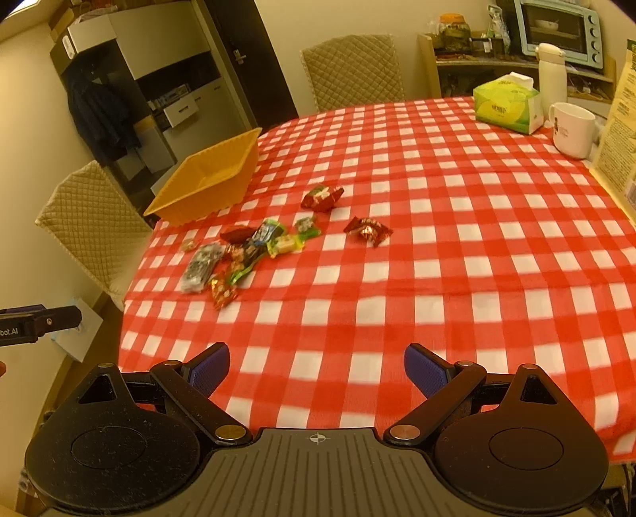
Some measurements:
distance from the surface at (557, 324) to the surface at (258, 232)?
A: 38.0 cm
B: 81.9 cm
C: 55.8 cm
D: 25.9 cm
A
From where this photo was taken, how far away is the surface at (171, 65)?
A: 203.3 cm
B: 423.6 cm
A
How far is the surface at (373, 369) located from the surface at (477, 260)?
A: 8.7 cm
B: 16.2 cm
B
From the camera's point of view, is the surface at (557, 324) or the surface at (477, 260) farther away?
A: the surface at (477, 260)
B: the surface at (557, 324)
A
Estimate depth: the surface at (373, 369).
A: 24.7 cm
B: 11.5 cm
A
